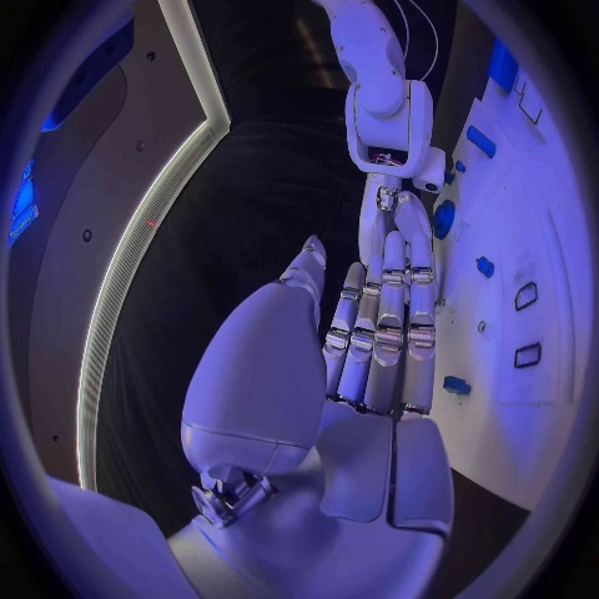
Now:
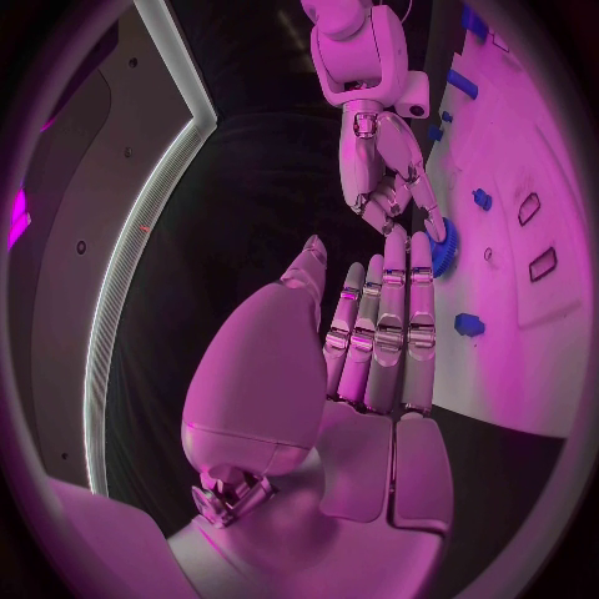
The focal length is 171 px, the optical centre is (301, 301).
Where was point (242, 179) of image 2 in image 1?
[251, 188]
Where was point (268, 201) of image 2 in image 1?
[276, 215]
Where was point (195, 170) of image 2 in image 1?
[205, 171]
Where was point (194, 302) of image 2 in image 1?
[195, 306]
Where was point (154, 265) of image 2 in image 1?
[158, 261]
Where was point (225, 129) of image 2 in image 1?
[237, 133]
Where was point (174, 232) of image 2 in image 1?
[180, 232]
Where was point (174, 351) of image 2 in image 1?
[173, 351]
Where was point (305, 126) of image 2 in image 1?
[317, 141]
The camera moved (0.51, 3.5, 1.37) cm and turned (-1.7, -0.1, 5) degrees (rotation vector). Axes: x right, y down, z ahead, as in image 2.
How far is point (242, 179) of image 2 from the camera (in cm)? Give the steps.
Same point in image 1: (251, 188)
Lens distortion: too large to triangulate
Depth by eye ≈ 77.2 cm
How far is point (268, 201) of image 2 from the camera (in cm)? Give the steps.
Same point in image 1: (276, 215)
Lens distortion: too large to triangulate
Depth by eye ≈ 69.9 cm
